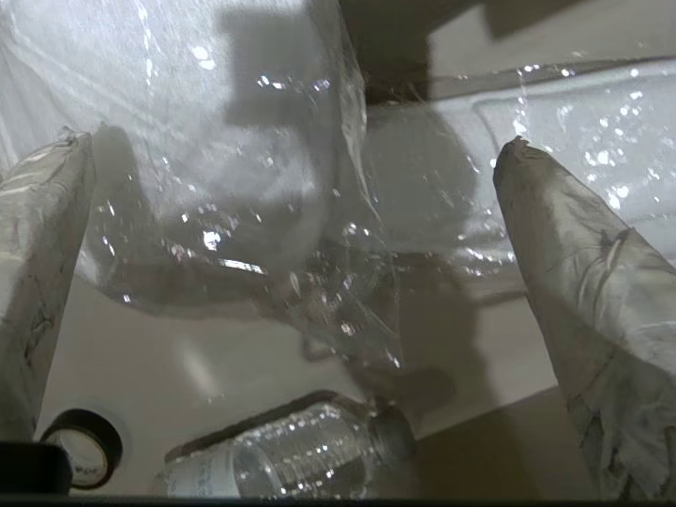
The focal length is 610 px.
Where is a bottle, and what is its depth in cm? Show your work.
Location: (321, 452)
Edges: (203, 449), (413, 449)
Size in pixels = 413 - 203 = 210 px
Physical size ≈ 14.6 cm
Depth = focal length × physical size / size in pixels = 610 × 14.6 / 210 = 42.4 cm
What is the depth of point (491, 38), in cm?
33.9
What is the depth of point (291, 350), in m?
0.426
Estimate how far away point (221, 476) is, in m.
0.405
